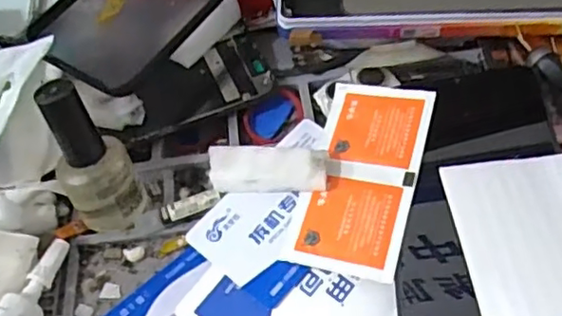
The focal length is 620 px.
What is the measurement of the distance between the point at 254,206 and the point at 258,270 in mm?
32

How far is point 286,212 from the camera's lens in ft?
0.938

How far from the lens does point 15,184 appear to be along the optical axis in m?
0.302

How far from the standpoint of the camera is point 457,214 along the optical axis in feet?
0.817

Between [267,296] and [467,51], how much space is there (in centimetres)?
17.6

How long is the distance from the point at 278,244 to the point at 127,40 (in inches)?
5.69

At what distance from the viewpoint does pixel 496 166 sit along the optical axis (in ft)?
0.858

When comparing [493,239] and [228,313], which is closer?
[493,239]

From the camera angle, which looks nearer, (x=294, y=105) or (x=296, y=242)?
(x=296, y=242)

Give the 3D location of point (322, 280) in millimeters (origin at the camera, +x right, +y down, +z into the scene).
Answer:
(18, 53, 270)

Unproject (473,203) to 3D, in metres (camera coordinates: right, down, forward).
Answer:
(0.077, 0.018, 0.250)

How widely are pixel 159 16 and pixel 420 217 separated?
0.179 metres

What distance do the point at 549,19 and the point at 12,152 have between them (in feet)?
0.924

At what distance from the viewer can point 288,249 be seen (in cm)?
27.5

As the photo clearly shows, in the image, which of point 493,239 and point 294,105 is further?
point 294,105

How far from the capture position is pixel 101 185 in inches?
11.08

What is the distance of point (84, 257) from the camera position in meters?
0.297

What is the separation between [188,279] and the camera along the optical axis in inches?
10.91

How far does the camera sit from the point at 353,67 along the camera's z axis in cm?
33.7

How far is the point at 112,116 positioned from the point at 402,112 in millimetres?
146

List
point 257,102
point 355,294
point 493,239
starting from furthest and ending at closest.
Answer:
1. point 257,102
2. point 355,294
3. point 493,239

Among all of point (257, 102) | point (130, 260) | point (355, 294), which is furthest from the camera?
point (257, 102)

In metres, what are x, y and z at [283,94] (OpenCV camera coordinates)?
(0.001, -0.035, 0.341)
